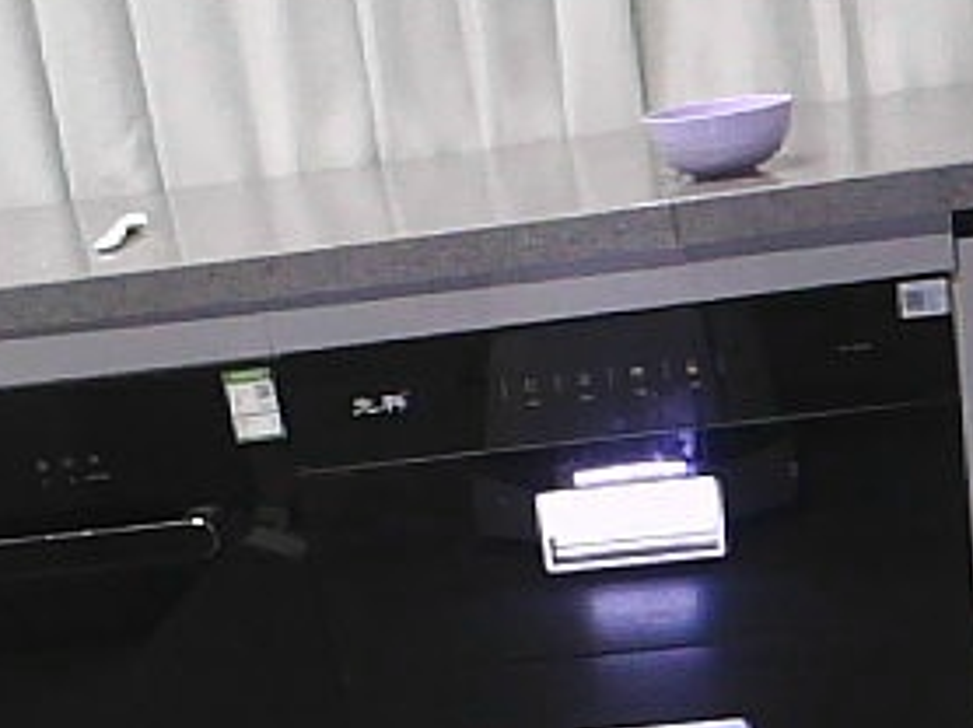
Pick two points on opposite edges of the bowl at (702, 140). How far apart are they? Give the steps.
Real size: about 11.1 cm
Edge pixels: (657, 149), (784, 124)
Apparent size = sqrt((784 - 657)^2 + (149 - 124)^2) = 129 px
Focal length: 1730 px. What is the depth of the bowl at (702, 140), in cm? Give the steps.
Distance = focal length * real size / apparent size = 1730 * 11.1 / 129 = 148.9 cm
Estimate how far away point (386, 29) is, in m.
1.96
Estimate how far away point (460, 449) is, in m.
1.48
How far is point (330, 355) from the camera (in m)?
1.46
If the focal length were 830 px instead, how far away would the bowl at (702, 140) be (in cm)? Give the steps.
Distance = focal length * real size / apparent size = 830 * 11.1 / 129 = 71.4 cm
